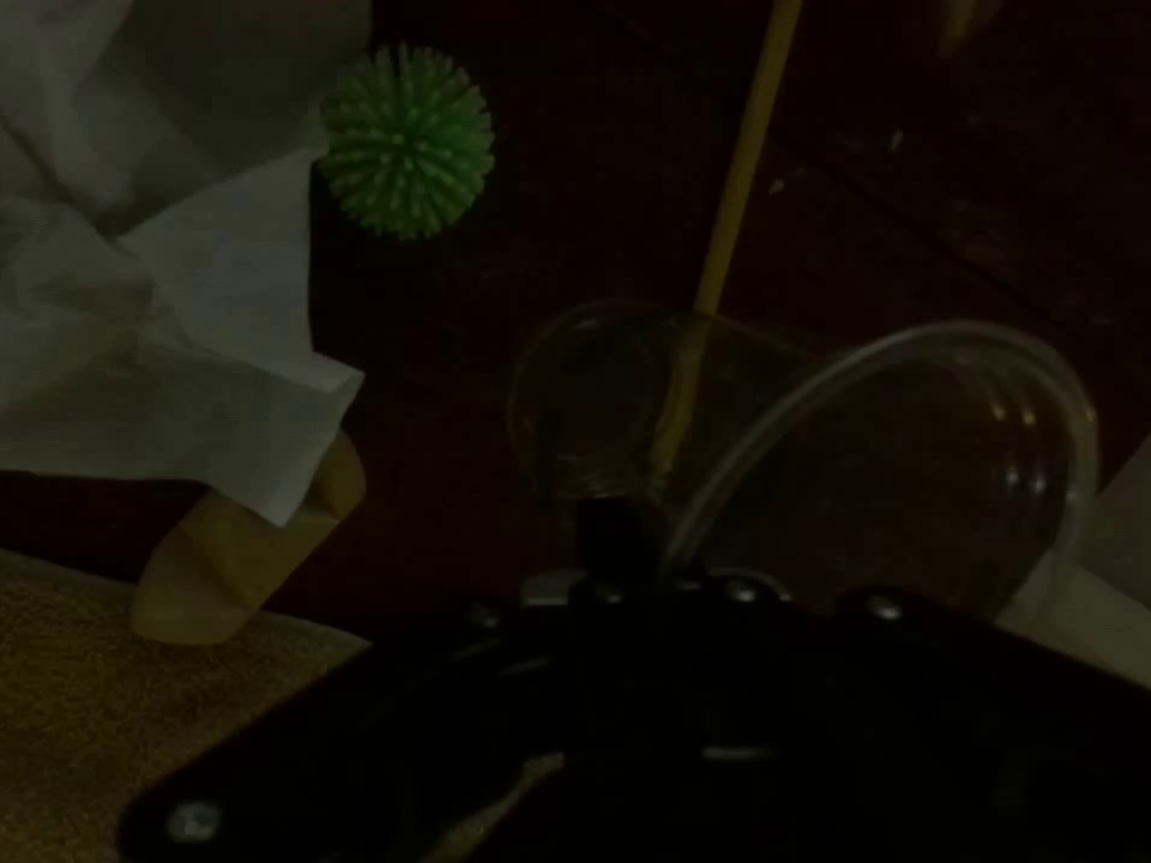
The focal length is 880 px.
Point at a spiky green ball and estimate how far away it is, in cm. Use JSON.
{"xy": [405, 163], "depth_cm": 18.0}
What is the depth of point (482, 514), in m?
0.27
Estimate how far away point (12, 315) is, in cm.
18.0
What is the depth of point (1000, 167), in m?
0.27
